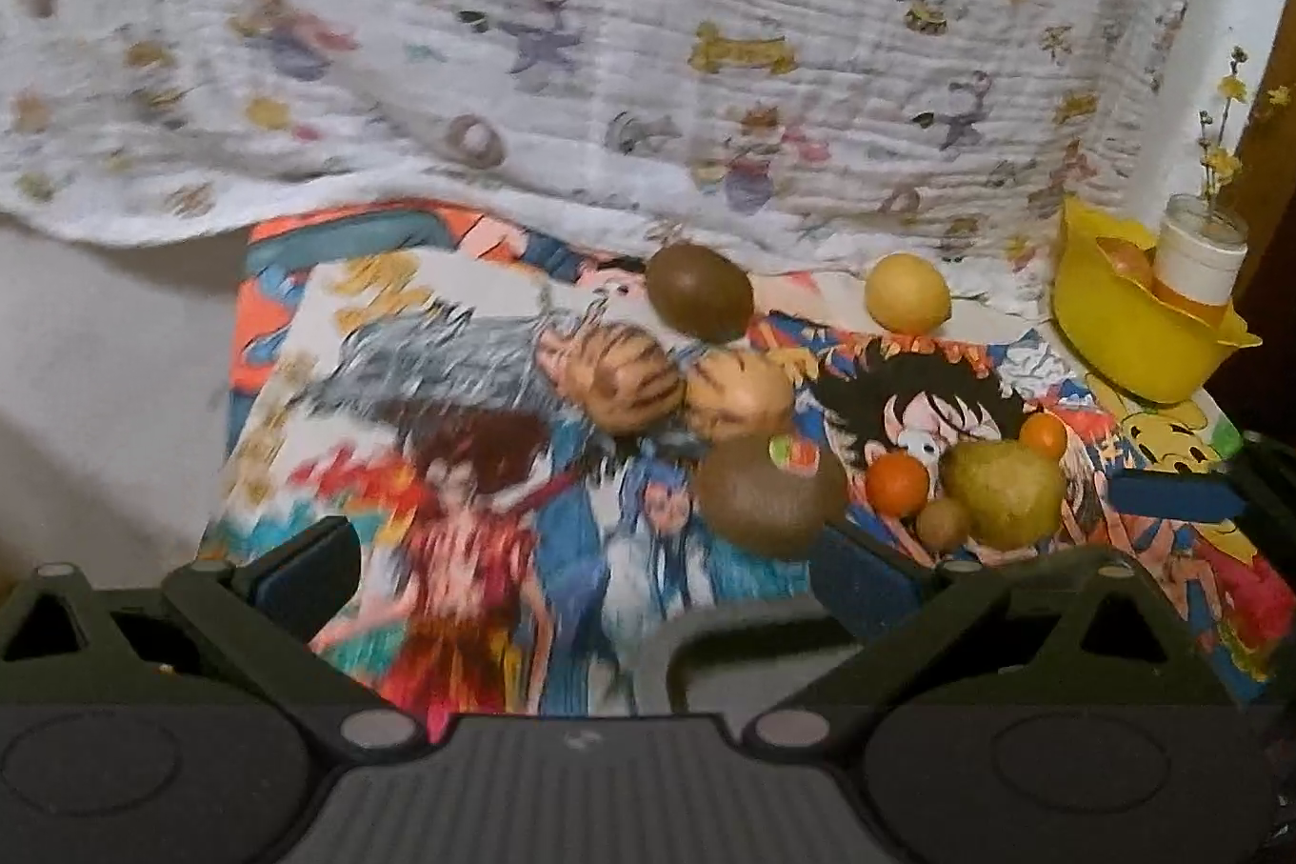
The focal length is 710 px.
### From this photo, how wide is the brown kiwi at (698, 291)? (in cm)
6.7 centimetres.

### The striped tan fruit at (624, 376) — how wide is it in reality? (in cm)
5.5 centimetres.

